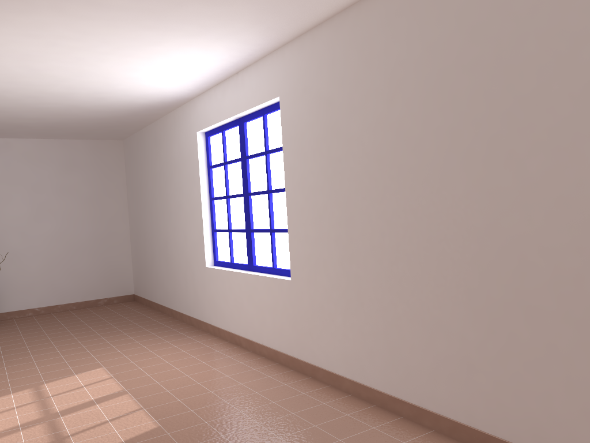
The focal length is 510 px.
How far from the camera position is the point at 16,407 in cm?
358

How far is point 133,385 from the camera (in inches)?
153

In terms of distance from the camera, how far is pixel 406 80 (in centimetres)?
282

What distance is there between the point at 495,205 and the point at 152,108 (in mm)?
4372

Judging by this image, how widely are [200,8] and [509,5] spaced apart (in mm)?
1741

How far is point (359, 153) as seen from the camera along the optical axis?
3205 millimetres

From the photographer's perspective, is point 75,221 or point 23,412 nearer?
point 23,412

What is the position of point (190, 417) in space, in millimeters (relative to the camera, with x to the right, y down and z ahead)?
(-657, 1229, 3211)

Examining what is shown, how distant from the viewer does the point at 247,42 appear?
147 inches

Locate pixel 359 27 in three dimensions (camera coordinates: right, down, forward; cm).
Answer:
(39, -118, 313)

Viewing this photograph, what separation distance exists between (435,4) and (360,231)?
1.37m

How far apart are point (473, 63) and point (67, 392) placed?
3.56m

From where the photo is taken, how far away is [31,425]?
323 centimetres

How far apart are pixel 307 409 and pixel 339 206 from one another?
4.31 ft

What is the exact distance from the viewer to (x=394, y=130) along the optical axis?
293cm

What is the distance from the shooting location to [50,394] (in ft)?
12.5

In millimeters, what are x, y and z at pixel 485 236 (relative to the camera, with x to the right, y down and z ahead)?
(916, 73, 2459)

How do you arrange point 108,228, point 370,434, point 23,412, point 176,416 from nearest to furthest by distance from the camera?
point 370,434
point 176,416
point 23,412
point 108,228

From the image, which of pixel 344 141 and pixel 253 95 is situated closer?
pixel 344 141

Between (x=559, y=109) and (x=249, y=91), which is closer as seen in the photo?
(x=559, y=109)

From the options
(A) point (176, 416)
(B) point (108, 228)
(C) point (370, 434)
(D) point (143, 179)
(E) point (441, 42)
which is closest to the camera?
(E) point (441, 42)

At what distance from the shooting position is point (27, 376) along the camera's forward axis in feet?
14.1

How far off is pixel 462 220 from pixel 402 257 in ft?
1.60
